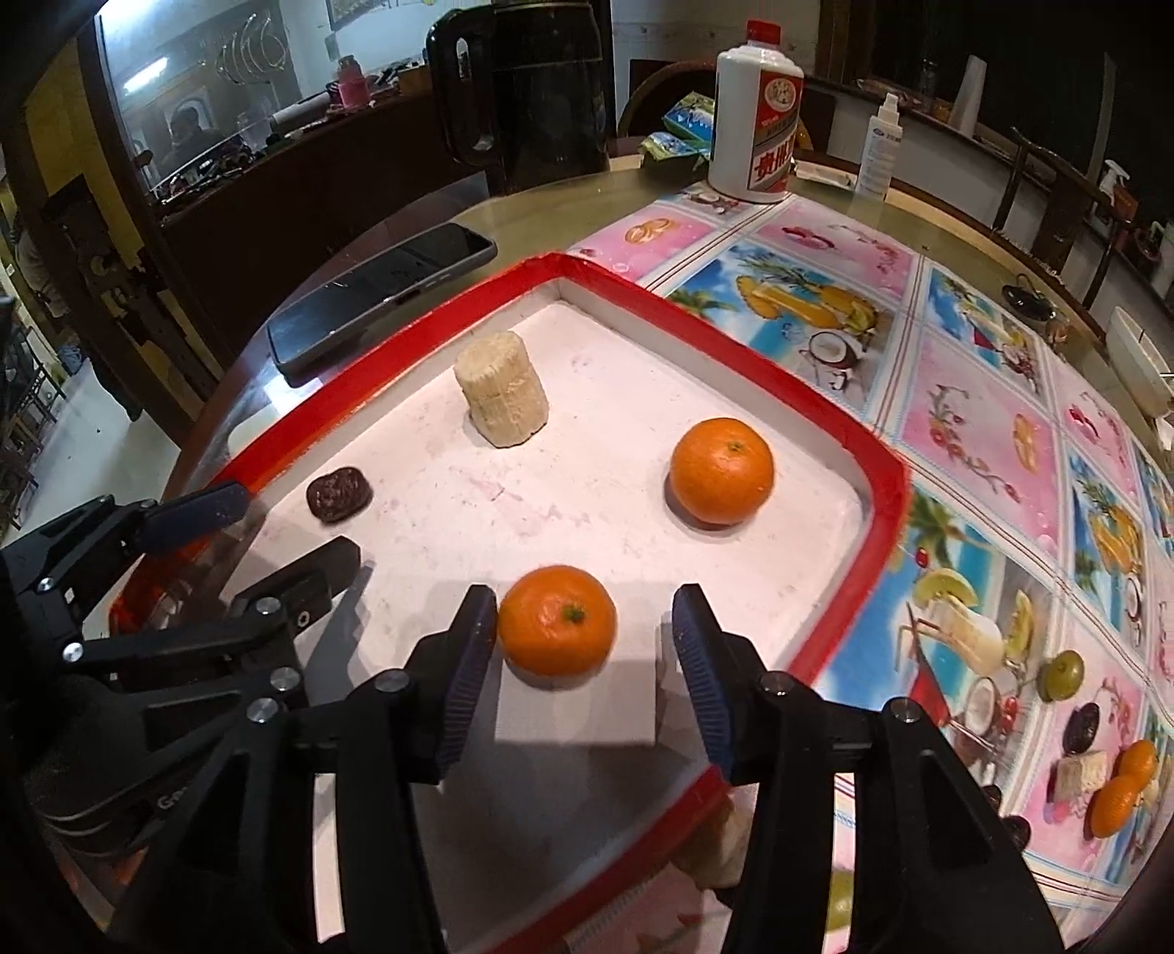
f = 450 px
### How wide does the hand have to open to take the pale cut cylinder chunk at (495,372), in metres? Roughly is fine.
Looks like 0.03 m.

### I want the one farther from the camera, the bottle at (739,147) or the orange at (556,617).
That's the bottle.

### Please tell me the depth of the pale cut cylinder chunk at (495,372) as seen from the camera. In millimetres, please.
Roughly 156 mm from the viewpoint.

